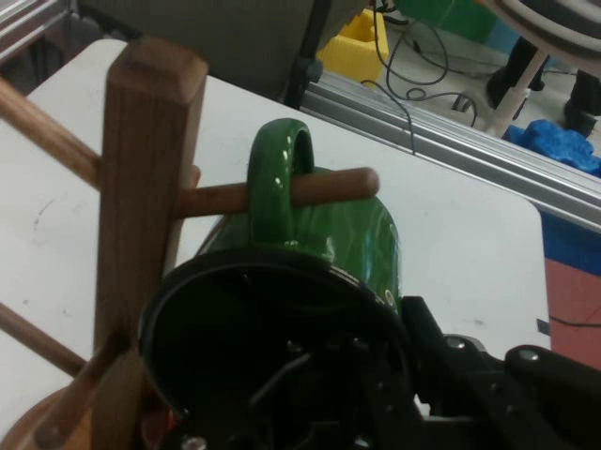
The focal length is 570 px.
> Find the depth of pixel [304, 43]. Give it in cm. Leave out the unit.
74.6
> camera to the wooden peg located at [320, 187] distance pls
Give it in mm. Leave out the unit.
164
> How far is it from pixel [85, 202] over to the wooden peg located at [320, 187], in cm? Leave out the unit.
43.2
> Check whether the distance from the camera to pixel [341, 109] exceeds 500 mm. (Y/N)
Y
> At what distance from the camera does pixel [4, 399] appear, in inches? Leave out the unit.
15.7
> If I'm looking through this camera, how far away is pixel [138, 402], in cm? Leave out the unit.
25.8
